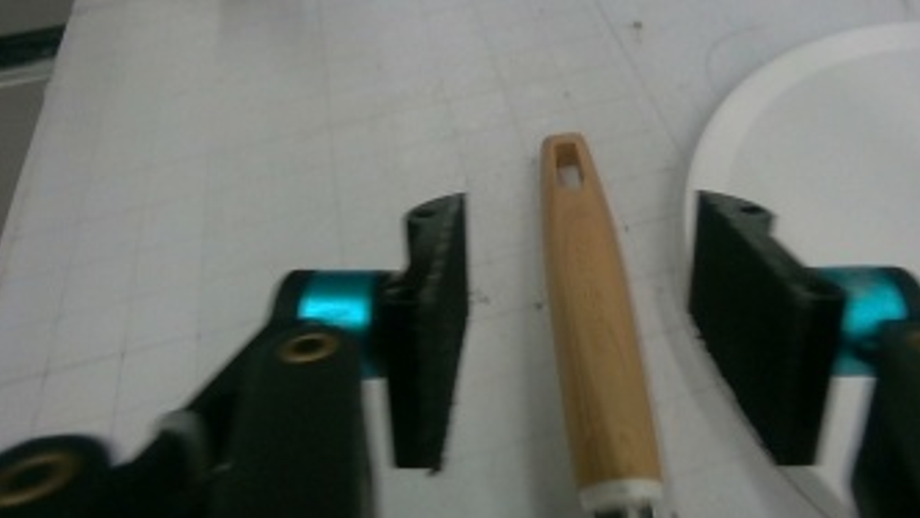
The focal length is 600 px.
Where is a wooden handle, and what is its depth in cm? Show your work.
Position in the image: (599, 356)
Edge pixels: (554, 327), (632, 313)
Apparent size = sqrt((632 - 554)^2 + (327 - 313)^2) = 79 px
Physical size ≈ 2.2 cm
Distance = focal length * physical size / apparent size = 600 * 2.2 / 79 = 16.7 cm
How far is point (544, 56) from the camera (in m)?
0.255
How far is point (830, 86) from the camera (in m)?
0.216
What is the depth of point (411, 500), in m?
0.158
